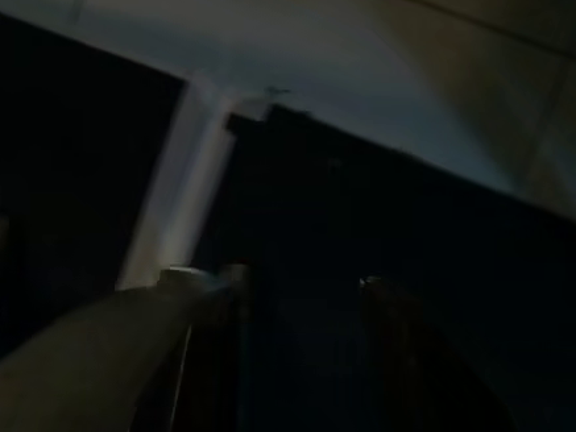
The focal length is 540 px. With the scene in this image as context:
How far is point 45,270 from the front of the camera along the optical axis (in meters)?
0.605

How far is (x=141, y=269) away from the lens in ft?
2.009

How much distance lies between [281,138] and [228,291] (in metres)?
0.532

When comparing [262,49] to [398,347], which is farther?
[262,49]

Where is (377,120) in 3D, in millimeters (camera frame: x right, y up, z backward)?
(102, 109, -612)

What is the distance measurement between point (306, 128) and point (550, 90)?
11.15 inches

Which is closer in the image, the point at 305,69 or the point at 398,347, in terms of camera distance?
the point at 398,347

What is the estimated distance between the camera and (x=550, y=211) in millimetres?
621

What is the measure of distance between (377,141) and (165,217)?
0.852ft

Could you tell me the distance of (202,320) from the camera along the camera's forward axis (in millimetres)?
82

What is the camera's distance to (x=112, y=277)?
61.3 centimetres

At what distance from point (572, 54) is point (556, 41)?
23mm

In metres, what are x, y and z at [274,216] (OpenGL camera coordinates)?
(-0.016, -0.001, -0.610)

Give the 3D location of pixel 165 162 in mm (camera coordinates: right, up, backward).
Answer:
(-143, 62, -608)

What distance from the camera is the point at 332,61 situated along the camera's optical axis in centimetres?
61.1

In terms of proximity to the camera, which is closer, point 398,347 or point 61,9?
point 398,347

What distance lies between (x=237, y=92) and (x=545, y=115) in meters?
0.354

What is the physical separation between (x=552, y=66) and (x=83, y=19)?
0.550 m

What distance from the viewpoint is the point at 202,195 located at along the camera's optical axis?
609 mm

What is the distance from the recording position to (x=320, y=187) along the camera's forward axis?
2.001 ft

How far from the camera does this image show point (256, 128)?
609 mm
